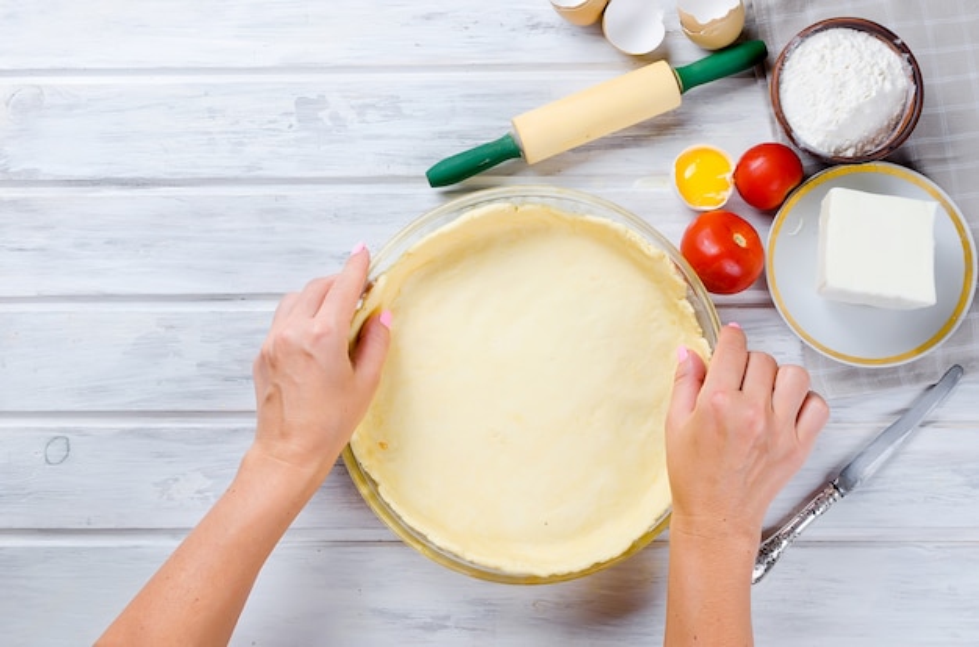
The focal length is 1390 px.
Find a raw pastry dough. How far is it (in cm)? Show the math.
Pixel: (527, 388)
Edges: (502, 569), (549, 207)
Size in the image = √((549 − 502)² + (569 − 207)²) = 365 px
Real size ≈ 25.9 cm
Depth = focal length × real size ÷ size in the image = 1390 × 25.9 ÷ 365 = 98.6 cm
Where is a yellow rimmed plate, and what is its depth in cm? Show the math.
Pixel: (856, 319)
Edges: (768, 239), (968, 307)
Size in the image = √((968 − 768)² + (307 − 239)²) = 211 px
Real size ≈ 15.5 cm
Depth = focal length × real size ÷ size in the image = 1390 × 15.5 ÷ 211 = 102.1 cm
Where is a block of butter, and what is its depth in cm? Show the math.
Pixel: (876, 250)
Edges: (820, 211), (934, 289)
Size in the image = √((934 − 820)² + (289 − 211)²) = 138 px
Real size ≈ 9.7 cm
Depth = focal length × real size ÷ size in the image = 1390 × 9.7 ÷ 138 = 97.7 cm
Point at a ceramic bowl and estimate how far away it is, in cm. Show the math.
Pixel: (909, 105)
Edges: (774, 63), (920, 113)
Size in the image = √((920 − 774)² + (113 − 63)²) = 154 px
Real size ≈ 11.0 cm
Depth = focal length × real size ÷ size in the image = 1390 × 11.0 ÷ 154 = 99.3 cm
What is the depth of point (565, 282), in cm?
98.8
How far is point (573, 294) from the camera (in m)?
0.986
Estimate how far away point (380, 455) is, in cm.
98.3
